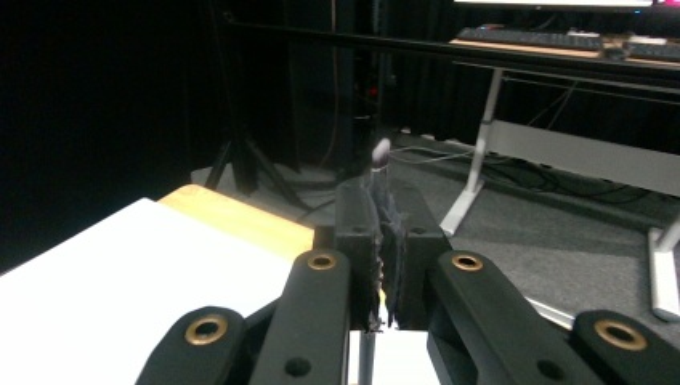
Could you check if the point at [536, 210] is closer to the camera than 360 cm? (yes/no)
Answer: Yes.
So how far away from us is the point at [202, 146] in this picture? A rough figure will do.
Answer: About 157 cm.
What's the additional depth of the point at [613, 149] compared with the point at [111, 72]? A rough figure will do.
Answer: About 22 cm.
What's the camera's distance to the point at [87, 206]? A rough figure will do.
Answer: About 115 cm.
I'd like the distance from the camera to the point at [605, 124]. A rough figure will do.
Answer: About 152 cm.
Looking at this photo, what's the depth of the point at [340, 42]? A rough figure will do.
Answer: About 107 cm.
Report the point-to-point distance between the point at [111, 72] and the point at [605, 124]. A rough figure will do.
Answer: About 195 cm.
